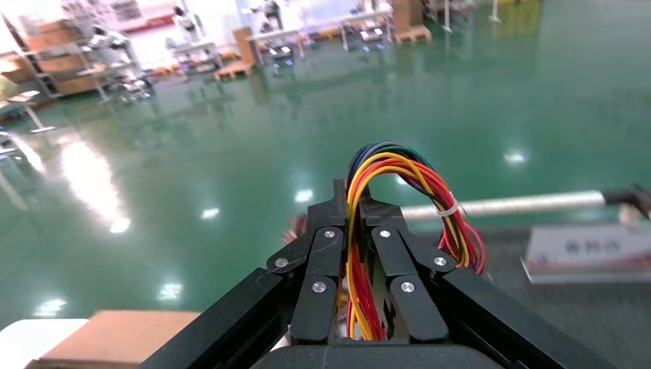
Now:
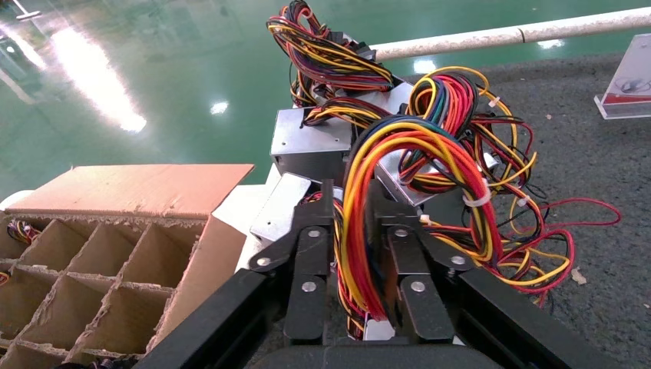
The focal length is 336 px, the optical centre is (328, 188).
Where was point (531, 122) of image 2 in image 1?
hidden
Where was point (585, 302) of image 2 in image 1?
out of view
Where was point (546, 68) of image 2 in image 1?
[488, 232]
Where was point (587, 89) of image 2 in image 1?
[515, 254]
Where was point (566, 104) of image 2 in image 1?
[503, 266]
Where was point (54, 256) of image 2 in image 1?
out of view
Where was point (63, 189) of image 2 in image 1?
[93, 337]
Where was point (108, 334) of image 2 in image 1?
out of view
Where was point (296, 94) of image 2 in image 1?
hidden
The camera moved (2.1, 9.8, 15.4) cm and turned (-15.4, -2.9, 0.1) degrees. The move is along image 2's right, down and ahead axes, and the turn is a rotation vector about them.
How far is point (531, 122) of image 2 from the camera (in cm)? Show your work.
Same point in image 1: hidden, so can't triangulate
Estimated depth ≈ 47.2 cm
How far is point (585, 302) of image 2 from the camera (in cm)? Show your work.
Same point in image 1: out of view, so can't triangulate
Estimated depth ≈ 31.2 cm
